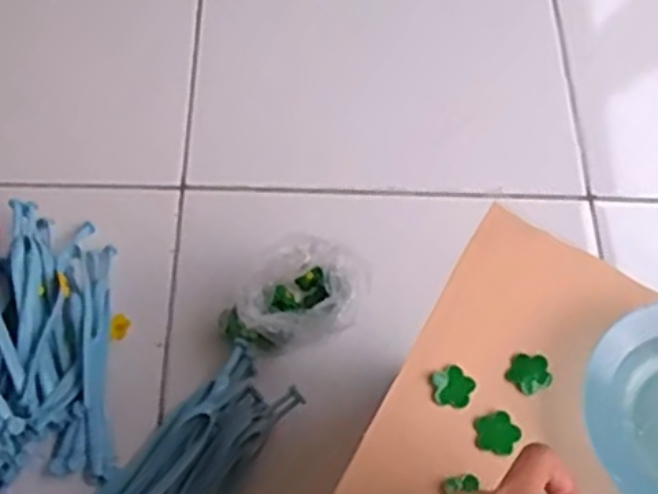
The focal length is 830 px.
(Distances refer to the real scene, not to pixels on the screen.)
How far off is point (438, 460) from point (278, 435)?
256 millimetres

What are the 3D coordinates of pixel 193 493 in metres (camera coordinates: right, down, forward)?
(-0.103, 0.188, 0.636)

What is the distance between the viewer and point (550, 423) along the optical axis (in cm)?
44.9

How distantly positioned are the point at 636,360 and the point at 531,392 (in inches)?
2.31

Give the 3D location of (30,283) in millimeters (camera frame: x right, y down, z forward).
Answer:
(-248, 31, 691)

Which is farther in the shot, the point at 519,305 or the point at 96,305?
the point at 96,305

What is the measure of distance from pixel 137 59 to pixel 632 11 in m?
0.59

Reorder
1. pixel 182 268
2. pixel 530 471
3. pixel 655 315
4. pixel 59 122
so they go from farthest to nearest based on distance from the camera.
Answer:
pixel 59 122 → pixel 182 268 → pixel 655 315 → pixel 530 471

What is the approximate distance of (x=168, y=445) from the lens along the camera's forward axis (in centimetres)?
64.7

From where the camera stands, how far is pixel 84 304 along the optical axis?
701 millimetres

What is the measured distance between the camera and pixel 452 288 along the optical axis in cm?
47.9

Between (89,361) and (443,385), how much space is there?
1.138 feet

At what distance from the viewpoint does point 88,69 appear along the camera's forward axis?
997 millimetres

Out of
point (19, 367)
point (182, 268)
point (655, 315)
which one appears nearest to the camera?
point (655, 315)

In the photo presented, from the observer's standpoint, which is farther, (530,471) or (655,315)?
(655,315)

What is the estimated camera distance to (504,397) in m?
0.46

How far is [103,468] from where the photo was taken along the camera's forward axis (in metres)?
0.65

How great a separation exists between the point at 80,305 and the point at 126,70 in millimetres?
407

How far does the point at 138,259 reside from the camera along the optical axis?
81.1 centimetres

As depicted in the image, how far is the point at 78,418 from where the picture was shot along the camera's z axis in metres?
0.65

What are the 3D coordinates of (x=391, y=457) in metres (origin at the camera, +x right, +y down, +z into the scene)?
(0.033, 0.110, 0.436)

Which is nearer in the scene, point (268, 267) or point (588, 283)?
point (588, 283)

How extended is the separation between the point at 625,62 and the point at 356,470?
75.0 cm
